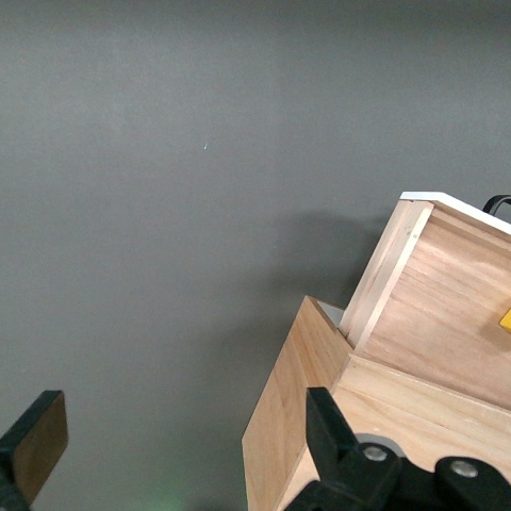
Are the gripper fingertips closer than 20 centimetres to the black bar handle? Return JSON.
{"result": false}
